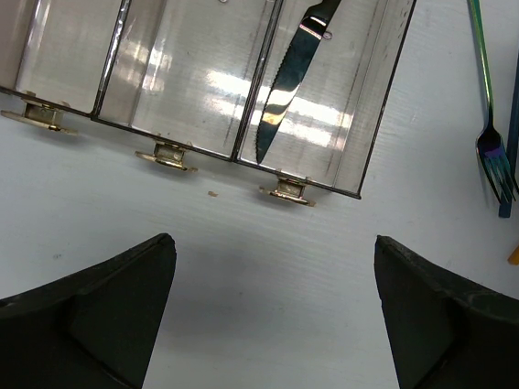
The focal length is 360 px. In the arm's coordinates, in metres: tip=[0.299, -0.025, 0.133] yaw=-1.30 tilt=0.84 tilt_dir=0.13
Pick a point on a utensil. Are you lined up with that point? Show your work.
Utensil: pixel (316, 20)
Going straight down, the gripper lands at: (254, 216)
Offset right in the picture ≈ 0.045 m
Offset up in the picture ≈ 0.145 m
Picture right, in the arm's axes = (cos(yaw), sin(yaw)) = (cos(-1.30), sin(-1.30)) = (0.267, -0.964)
Picture up, in the arm's axes = (-sin(yaw), cos(yaw)) = (0.964, 0.267)
Move = offset right × picture right + offset up × picture up = 0.045 × (0.267, -0.964) + 0.145 × (0.964, 0.267) = (0.152, -0.005) m
Goal = tip + move = (0.299, -0.025) + (0.152, -0.005) = (0.451, -0.030) m
Length of the move = √(0.152² + (-0.005)²) = 0.152 m
Lined up (within 0.02 m)? 0.152 ≥ 0.02, so no
